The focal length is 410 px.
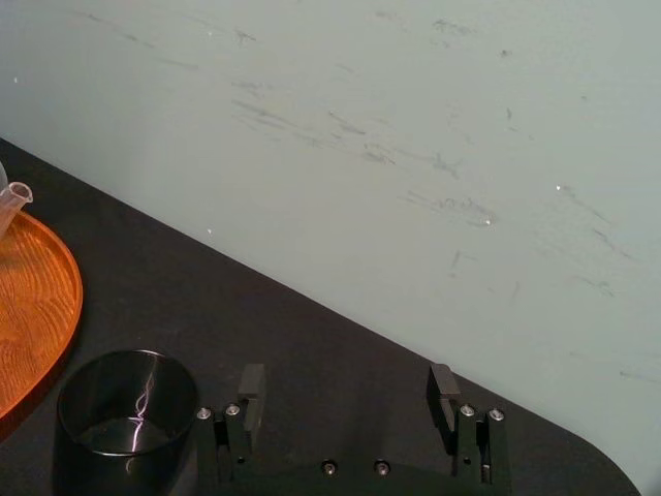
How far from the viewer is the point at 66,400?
20.2 centimetres

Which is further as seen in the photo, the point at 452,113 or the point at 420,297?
the point at 420,297

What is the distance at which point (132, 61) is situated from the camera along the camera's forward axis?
0.43 meters

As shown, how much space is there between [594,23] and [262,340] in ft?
1.19

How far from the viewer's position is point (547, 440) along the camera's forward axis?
15.09 inches

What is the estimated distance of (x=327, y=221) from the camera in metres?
0.42

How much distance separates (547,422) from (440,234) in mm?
223

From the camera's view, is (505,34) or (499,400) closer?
(505,34)

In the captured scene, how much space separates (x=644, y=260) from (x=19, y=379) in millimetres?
476

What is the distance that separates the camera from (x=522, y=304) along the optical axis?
38.9cm

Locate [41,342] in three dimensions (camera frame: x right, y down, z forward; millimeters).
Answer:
(-201, 61, 278)

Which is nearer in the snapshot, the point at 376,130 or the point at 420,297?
the point at 376,130

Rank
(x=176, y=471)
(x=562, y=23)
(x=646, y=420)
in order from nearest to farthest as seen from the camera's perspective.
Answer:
1. (x=176, y=471)
2. (x=562, y=23)
3. (x=646, y=420)

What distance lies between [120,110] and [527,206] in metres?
0.44

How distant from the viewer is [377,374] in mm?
381

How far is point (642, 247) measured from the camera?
34.0 cm

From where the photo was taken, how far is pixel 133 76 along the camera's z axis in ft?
1.42

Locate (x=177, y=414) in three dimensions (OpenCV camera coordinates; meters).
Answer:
(-0.093, 0.096, 0.242)

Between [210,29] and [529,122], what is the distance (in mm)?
306

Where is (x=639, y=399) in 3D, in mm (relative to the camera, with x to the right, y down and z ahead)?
(294, 139, 386)

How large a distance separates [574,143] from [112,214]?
1.536 ft

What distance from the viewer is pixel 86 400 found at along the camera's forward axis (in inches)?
8.70

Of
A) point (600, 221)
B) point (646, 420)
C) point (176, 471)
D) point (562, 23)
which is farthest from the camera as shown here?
point (646, 420)
